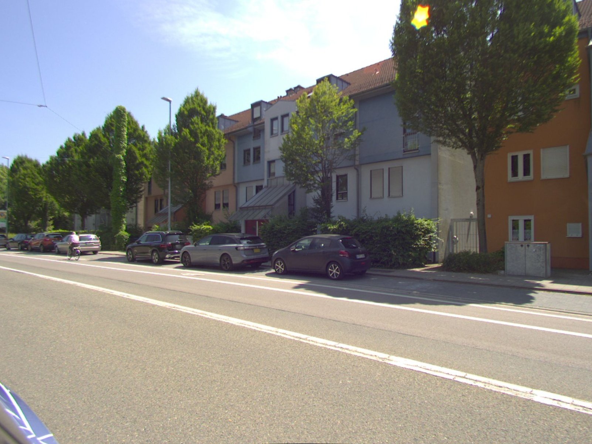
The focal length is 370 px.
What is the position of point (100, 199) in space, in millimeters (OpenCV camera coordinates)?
(-16260, -1816, 31376)

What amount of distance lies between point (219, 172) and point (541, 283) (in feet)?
78.5

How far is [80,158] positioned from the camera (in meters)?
31.6

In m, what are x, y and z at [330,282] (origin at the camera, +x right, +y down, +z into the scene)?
(1.13, 1.93, 12.05)

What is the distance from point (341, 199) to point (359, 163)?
8.68ft

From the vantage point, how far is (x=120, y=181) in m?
31.1

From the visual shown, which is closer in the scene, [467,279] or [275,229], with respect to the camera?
[467,279]

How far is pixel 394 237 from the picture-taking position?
14.3 m

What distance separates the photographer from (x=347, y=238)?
12.8m

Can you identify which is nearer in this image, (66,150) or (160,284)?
(160,284)

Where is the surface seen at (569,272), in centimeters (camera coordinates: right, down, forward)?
(975, 174, 1282)

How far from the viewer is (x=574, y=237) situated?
1413 centimetres

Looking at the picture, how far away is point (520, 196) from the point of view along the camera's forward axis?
1550 centimetres

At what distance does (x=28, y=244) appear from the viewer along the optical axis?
32234mm

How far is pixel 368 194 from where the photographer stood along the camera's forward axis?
20003 mm

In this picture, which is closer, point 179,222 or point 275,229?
point 275,229

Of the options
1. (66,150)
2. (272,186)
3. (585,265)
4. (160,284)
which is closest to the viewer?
(160,284)

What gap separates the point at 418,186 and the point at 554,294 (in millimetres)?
9580

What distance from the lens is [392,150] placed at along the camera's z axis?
18.7 m

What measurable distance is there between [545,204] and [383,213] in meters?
7.17

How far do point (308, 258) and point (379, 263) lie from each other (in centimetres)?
381

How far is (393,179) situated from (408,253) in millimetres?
5712

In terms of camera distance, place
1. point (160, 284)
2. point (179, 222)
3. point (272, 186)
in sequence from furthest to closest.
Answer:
point (179, 222), point (272, 186), point (160, 284)
